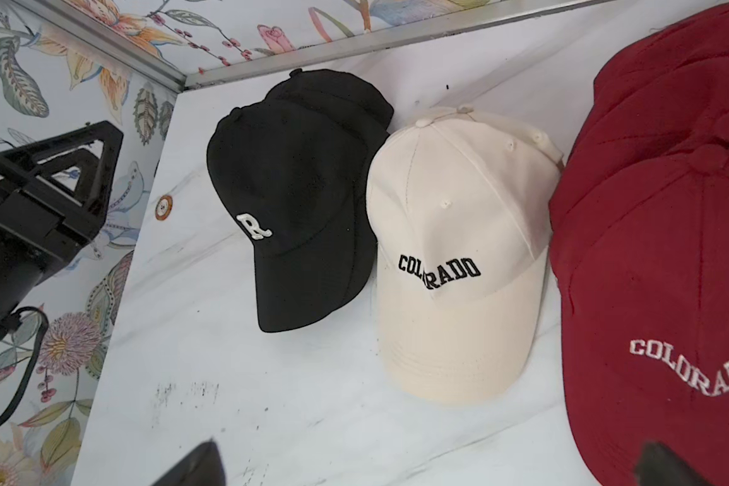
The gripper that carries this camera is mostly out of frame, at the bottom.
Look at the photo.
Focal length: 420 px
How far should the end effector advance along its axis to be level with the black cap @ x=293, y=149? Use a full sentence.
Along the gripper's pointing direction, the black cap @ x=293, y=149 lies ahead of the fingertips by 35.9 cm.
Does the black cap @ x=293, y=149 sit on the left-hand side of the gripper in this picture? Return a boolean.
true
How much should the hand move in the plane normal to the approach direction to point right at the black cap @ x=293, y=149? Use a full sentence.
To center the black cap @ x=293, y=149 on the tool axis, the gripper moves 14.2 cm left and 3.7 cm down.
